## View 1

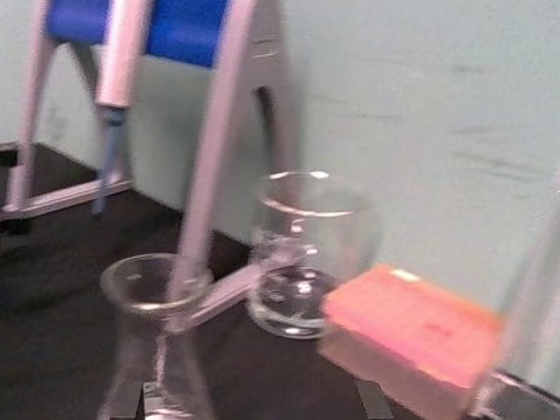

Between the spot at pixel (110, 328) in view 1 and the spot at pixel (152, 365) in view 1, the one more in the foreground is the spot at pixel (152, 365) in view 1.
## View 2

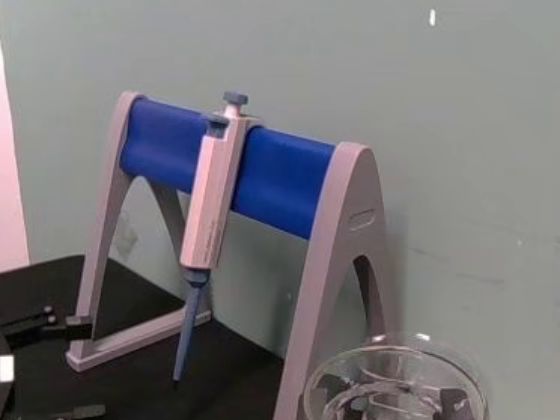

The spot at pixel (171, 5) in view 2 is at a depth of 0.670 meters.
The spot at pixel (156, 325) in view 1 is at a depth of 0.216 meters.
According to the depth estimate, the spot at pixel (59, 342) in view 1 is 0.389 meters from the camera.
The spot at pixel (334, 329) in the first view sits 0.400 meters from the camera.
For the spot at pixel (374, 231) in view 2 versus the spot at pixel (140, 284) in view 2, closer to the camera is the spot at pixel (374, 231) in view 2.
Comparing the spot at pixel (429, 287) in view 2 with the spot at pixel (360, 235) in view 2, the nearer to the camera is the spot at pixel (360, 235) in view 2.
